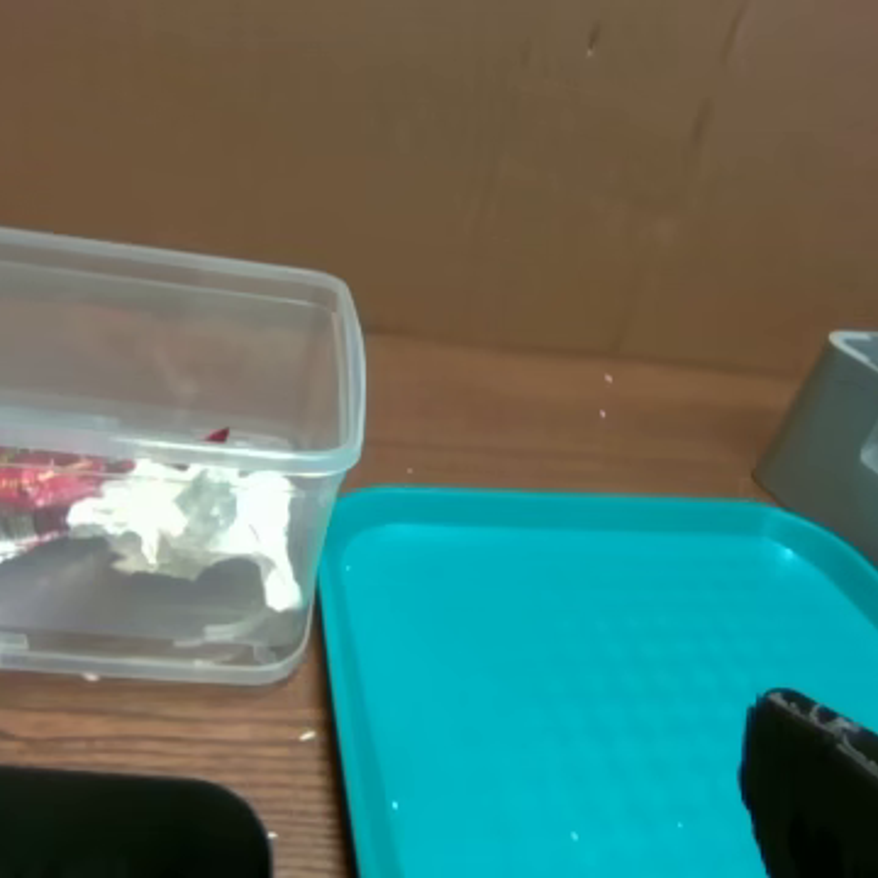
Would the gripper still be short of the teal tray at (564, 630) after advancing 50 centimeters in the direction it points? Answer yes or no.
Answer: No
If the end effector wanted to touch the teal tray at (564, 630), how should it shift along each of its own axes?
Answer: Right: 9.0 centimeters; down: 16.5 centimeters; forward: 21.7 centimeters
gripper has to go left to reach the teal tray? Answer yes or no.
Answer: No
